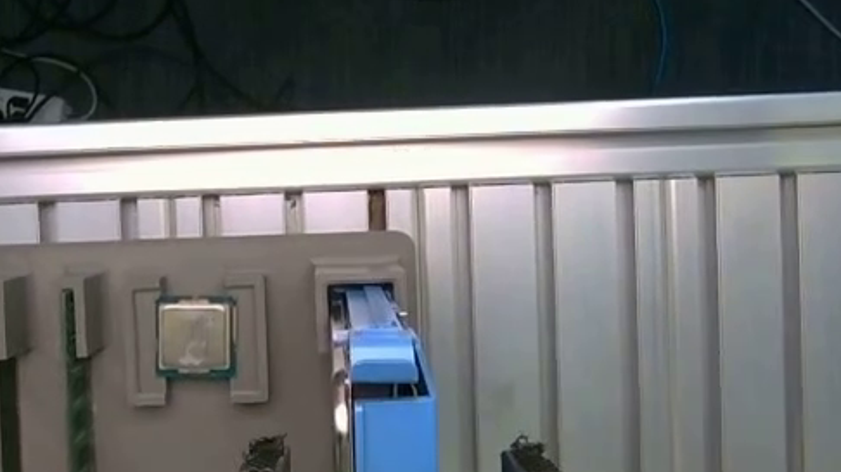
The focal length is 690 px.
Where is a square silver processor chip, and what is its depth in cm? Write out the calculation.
Pixel: (194, 336)
Edge pixels: (156, 336), (234, 336)
Size in pixels = 234 − 156 = 78 px
Actual size ≈ 3.5 cm
Depth = focal length × actual size ÷ size in pixels = 690 × 3.5 ÷ 78 = 31.0 cm
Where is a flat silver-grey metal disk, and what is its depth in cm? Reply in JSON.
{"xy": [385, 410], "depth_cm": 17.0}
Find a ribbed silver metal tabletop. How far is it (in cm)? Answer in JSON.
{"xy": [641, 299], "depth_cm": 32.6}
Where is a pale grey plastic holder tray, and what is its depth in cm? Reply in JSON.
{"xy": [296, 268], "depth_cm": 32.0}
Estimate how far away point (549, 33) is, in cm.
111.7
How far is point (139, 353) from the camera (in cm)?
31.2
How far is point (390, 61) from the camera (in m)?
1.118
